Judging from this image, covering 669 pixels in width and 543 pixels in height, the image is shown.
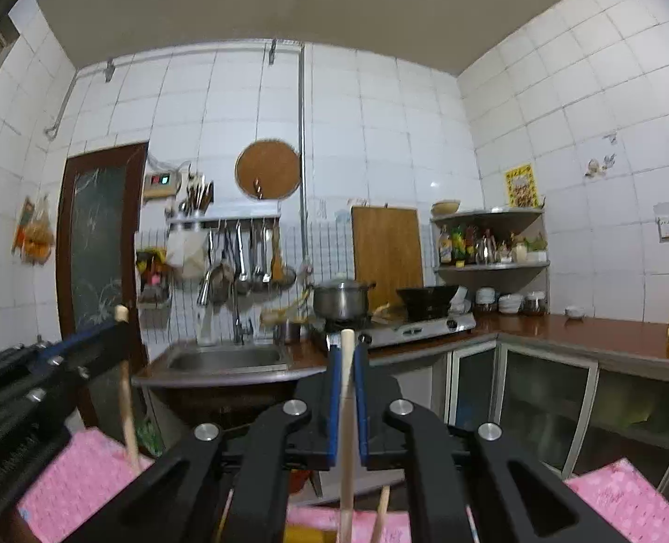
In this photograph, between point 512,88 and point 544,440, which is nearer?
point 544,440

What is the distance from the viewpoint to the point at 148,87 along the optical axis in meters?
1.265

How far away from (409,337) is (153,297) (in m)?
1.159

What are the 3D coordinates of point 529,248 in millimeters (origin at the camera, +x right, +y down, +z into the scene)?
(1163, -146, 1424)

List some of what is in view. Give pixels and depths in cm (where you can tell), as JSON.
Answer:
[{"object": "pot", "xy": [343, 299], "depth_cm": 117.9}, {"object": "pink flowered tablecloth", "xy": [79, 483]}, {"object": "corner shelf", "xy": [488, 246], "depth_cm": 147.8}]

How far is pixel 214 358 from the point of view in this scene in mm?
1074

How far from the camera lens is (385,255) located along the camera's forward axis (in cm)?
162.6

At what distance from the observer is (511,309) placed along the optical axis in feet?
5.009

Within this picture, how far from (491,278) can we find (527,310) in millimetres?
355

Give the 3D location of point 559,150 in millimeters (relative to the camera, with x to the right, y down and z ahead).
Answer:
(1315, -732, 1192)

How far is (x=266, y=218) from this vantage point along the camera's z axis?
1.394 m

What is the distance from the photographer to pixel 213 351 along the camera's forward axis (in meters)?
1.162

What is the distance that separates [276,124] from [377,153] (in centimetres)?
64.0

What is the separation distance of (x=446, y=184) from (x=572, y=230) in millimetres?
916

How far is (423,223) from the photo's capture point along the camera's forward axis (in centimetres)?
173.8

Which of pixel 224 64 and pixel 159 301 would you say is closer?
pixel 159 301

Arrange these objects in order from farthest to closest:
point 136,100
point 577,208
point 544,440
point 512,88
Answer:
point 512,88 > point 136,100 > point 577,208 > point 544,440

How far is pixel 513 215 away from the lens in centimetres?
146.8
